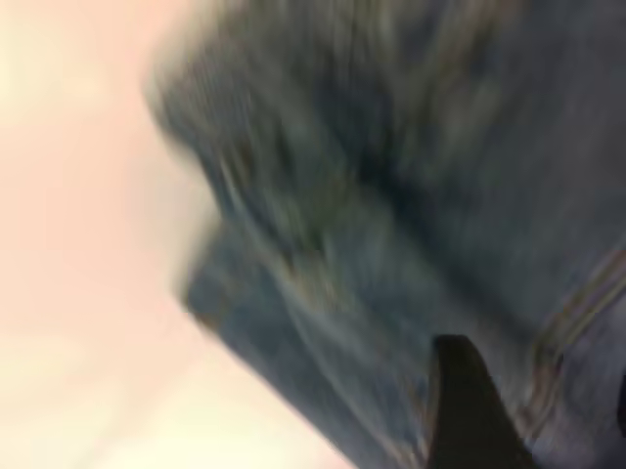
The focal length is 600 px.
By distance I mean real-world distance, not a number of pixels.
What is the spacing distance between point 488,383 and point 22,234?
0.431 ft

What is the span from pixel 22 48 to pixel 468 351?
131mm

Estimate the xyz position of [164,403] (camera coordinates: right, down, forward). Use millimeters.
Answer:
(-49, 51, 191)

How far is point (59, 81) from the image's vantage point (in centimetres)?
15.9

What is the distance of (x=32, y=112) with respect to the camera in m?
0.160

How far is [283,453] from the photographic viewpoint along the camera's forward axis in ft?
0.652

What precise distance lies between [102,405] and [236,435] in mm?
43

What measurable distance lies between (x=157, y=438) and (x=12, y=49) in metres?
0.123

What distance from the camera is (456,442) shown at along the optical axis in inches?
3.44

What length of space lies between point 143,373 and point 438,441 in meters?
0.124

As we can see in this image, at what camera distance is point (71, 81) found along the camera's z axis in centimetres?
16.0

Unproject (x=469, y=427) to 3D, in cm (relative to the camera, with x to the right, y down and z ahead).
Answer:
(2.3, 2.8, 9.1)

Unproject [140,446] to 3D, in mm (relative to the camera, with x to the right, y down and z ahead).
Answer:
(-58, 66, 195)

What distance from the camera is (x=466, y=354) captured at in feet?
0.382

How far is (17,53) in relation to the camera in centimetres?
15.4

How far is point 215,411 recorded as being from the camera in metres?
0.194

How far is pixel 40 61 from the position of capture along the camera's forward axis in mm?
156

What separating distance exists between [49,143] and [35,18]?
0.104 feet
